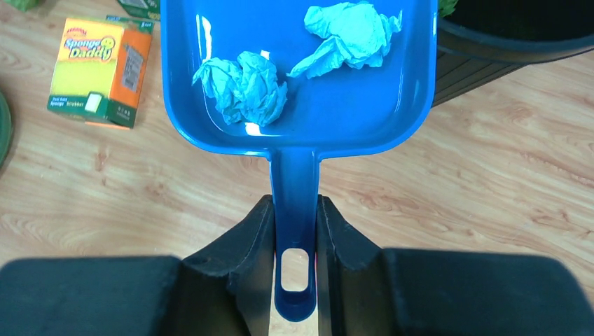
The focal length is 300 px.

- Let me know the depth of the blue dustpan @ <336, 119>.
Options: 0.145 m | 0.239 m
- 0.145 m
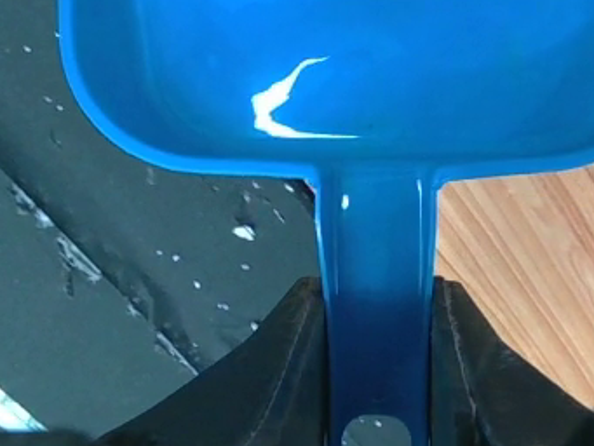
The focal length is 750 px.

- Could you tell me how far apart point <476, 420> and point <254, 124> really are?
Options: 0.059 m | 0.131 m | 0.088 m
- 0.088 m
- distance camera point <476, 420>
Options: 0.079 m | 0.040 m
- 0.079 m
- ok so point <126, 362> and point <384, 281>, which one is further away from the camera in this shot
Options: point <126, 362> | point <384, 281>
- point <126, 362>
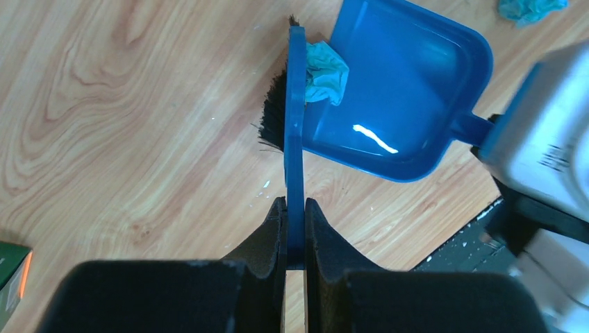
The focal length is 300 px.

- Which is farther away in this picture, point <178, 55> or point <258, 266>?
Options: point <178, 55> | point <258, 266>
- point <178, 55>
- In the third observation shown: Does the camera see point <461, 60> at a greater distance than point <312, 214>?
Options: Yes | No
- Yes
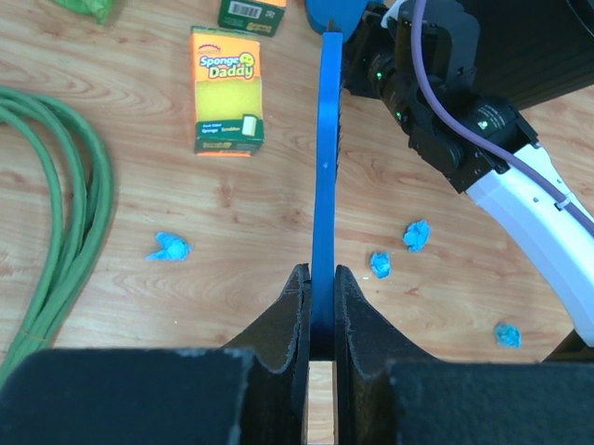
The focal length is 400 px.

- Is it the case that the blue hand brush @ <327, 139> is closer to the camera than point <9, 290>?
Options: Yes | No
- Yes
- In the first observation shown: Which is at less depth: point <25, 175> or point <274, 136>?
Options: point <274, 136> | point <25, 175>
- point <274, 136>
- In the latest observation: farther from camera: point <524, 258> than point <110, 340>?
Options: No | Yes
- Yes
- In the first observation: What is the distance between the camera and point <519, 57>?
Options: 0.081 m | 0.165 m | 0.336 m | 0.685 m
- 0.165 m
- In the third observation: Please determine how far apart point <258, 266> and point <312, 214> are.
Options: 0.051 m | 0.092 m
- 0.051 m
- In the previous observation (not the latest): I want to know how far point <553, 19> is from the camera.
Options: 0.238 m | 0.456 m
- 0.238 m
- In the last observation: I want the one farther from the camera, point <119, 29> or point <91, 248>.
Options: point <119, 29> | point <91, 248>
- point <119, 29>
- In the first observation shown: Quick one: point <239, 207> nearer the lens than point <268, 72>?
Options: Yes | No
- No
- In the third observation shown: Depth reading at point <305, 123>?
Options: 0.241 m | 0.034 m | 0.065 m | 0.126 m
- 0.241 m
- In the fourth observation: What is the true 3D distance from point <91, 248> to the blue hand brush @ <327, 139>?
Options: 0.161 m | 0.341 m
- 0.341 m
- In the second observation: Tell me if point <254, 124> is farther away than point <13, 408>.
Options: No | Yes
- No
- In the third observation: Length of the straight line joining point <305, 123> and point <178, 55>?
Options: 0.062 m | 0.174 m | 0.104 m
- 0.104 m
